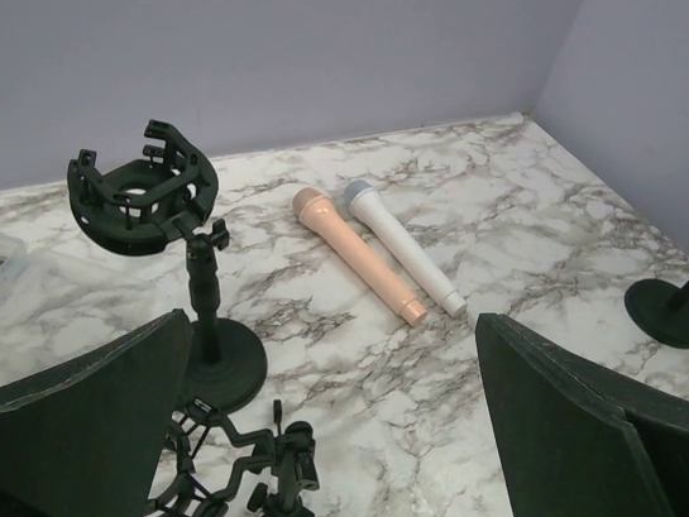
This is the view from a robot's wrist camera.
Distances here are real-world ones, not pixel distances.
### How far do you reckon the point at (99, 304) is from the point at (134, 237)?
0.232 meters.

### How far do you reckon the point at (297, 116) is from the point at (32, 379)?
0.711 meters.

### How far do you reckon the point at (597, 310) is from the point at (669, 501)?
0.658 meters.

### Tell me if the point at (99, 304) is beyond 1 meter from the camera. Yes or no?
No.

